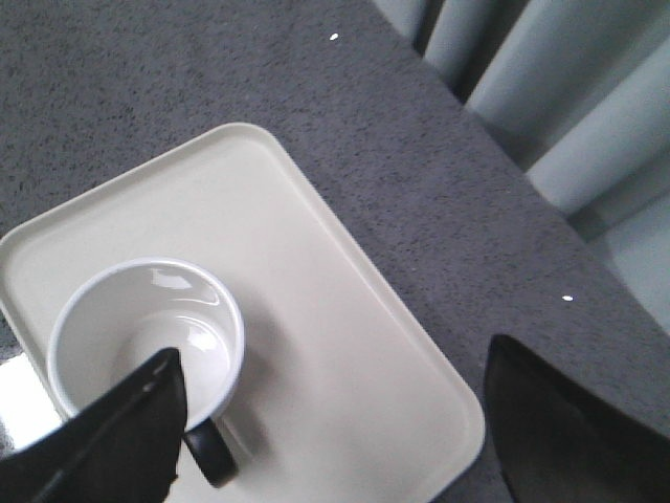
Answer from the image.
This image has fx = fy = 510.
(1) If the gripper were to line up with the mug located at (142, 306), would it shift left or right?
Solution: The answer is left.
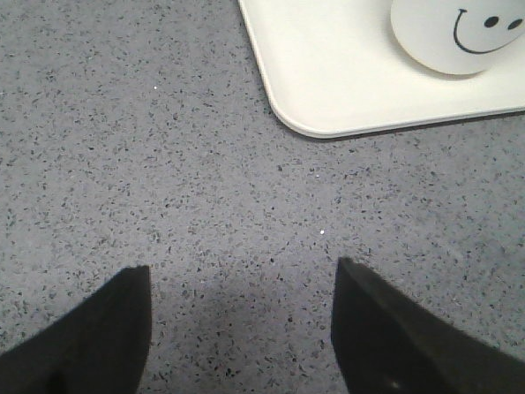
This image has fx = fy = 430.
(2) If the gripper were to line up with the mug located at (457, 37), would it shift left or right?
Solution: The answer is right.
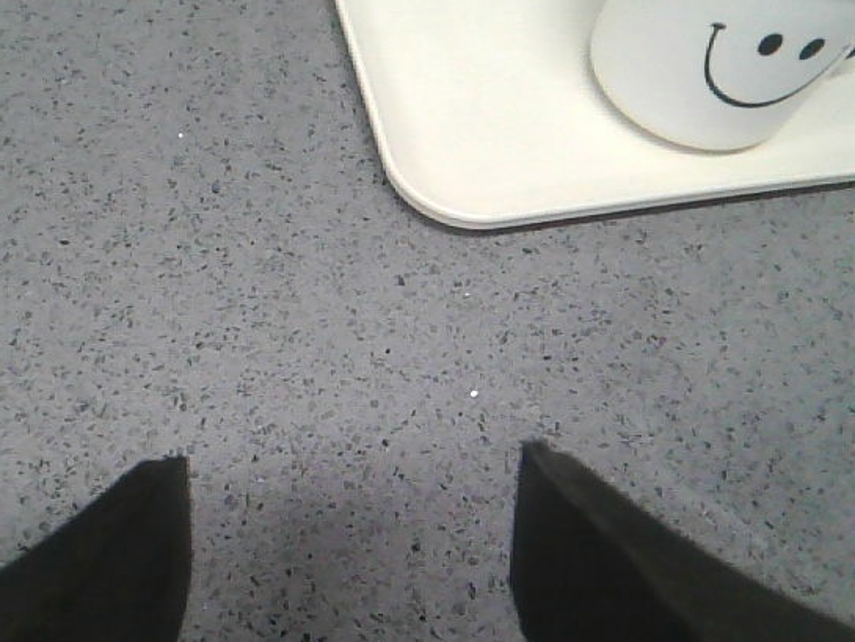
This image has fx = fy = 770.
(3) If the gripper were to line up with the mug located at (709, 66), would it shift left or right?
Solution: The answer is right.
